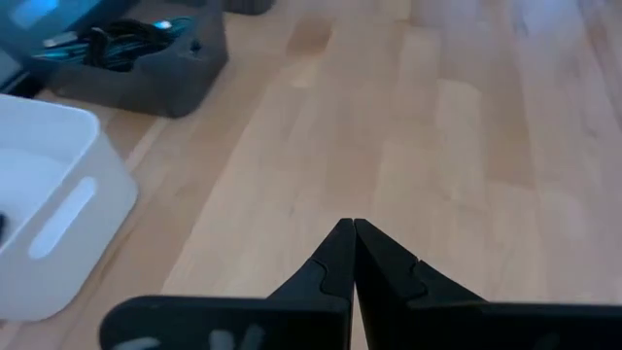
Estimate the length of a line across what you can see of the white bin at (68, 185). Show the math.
Physical span ≈ 14.2 cm
Edge pixels: (68, 107), (68, 302)
Span in the image = 302 − 107 = 195 px
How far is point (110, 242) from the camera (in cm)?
25.7
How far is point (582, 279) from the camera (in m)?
0.249
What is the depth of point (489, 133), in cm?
33.6
